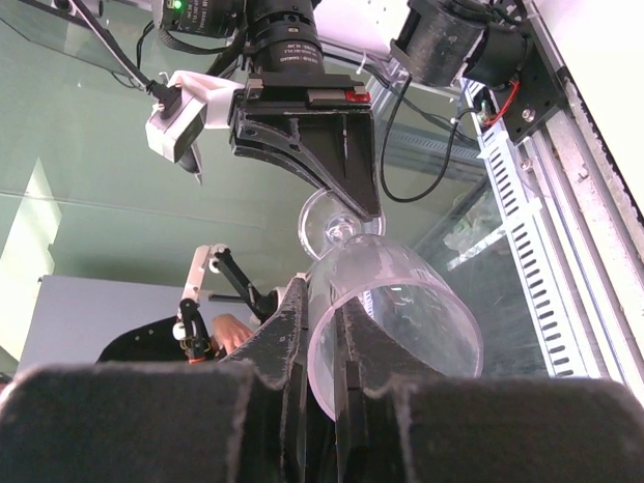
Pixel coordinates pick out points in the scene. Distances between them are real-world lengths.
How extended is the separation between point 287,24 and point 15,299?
225.2 cm

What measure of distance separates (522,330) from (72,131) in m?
1.253

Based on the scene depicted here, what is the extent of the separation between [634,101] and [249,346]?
40.2cm

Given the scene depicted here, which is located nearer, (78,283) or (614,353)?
(614,353)

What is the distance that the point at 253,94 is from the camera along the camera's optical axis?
0.272 m

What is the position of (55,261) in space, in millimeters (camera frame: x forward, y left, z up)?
(1765, 1158, -88)

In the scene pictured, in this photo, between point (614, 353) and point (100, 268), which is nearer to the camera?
point (614, 353)

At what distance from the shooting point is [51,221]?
60.43 inches

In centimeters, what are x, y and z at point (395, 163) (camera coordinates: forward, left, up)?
(110.7, -20.2, 21.5)

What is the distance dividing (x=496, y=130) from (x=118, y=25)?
655 mm

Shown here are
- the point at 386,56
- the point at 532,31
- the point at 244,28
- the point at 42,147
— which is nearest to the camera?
the point at 244,28

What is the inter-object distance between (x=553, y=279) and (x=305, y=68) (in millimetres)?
303

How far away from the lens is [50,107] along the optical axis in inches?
42.19

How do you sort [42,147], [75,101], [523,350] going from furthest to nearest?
[42,147] → [75,101] → [523,350]

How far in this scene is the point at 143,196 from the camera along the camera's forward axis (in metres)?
1.465

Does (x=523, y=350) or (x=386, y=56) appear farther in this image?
(x=386, y=56)

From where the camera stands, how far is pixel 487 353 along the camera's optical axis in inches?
17.88

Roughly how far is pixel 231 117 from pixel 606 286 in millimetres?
338

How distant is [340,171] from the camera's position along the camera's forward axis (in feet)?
0.979

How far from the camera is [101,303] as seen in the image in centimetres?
184.8

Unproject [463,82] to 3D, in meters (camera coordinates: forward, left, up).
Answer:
(0.566, -0.200, 0.225)

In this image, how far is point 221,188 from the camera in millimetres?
1479

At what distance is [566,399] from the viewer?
0.032m
